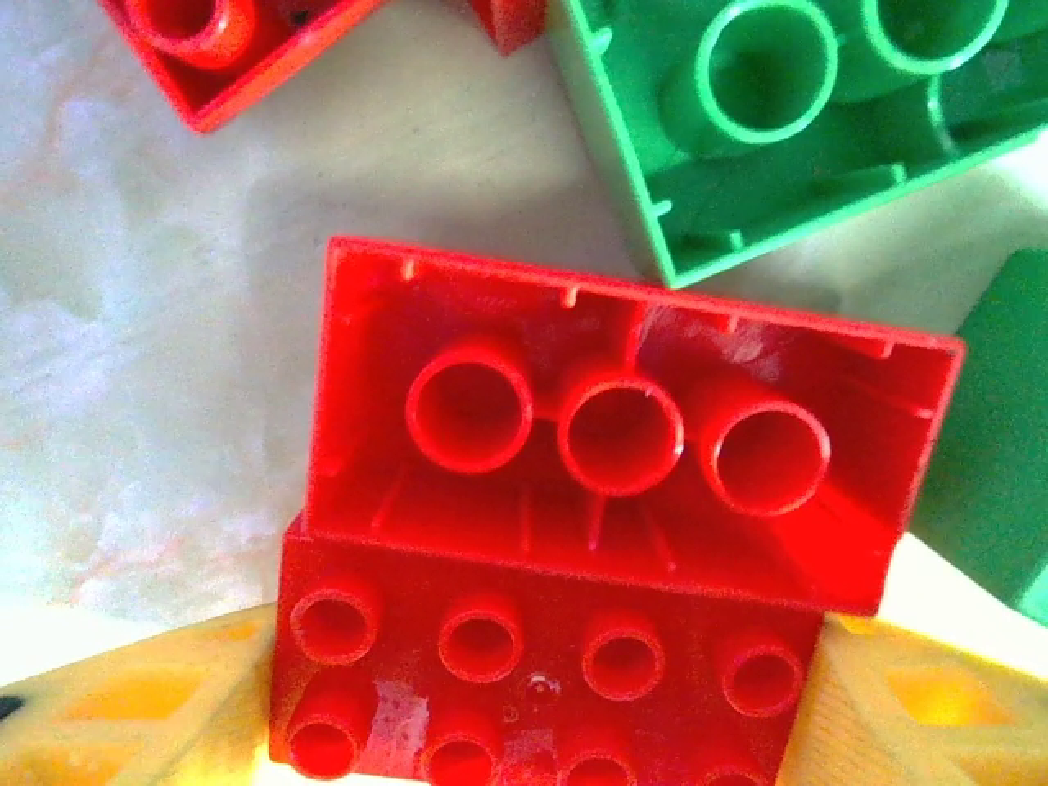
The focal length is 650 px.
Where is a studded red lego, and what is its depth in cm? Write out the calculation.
Pixel: (541, 655)
Opposite edges: (273, 642), (789, 735)
Apparent size = √((789 - 273)² + (735 - 642)²) = 524 px
Physical size ≈ 6.3 cm
Depth = focal length × physical size / apparent size = 650 × 6.3 / 524 = 7.8 cm
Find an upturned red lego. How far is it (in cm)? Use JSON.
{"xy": [623, 442], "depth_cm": 7.7}
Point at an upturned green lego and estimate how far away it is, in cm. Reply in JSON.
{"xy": [786, 115], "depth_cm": 6.4}
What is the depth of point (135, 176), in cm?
8.2
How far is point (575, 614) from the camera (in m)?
0.074
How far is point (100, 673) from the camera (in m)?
0.071
